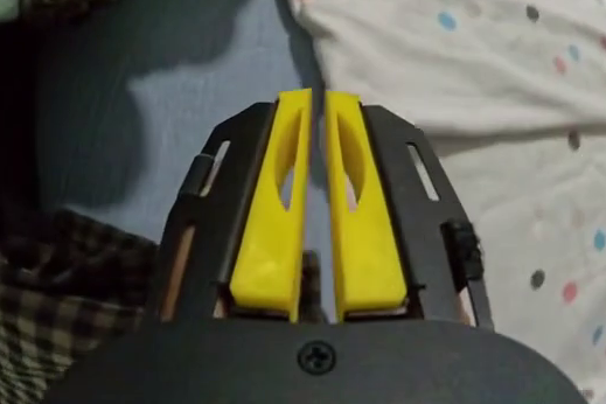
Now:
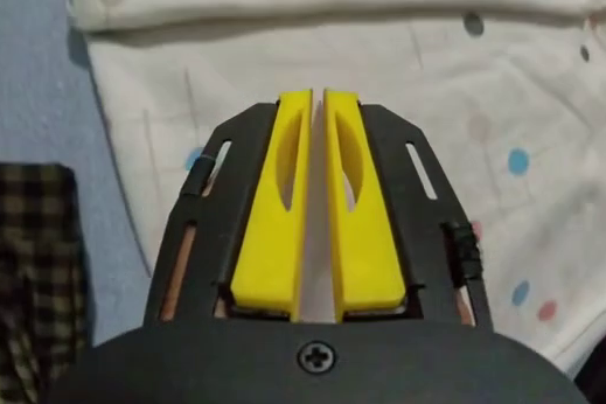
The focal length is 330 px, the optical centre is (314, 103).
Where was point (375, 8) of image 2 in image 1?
[520, 134]
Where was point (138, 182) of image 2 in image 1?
hidden
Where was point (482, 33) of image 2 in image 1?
[579, 147]
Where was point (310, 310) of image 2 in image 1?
hidden
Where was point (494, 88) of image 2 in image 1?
[586, 187]
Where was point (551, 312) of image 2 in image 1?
out of view
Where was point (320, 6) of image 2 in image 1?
[490, 133]
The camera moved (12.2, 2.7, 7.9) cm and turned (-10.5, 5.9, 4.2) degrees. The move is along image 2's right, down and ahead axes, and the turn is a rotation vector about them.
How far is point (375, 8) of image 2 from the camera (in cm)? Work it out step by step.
In image 1: (520, 134)
Lens distortion: too large to triangulate
Depth by eye ≈ 21.4 cm
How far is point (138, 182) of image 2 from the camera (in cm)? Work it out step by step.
In image 1: hidden, so can't triangulate
Depth by eye ≈ 16.0 cm
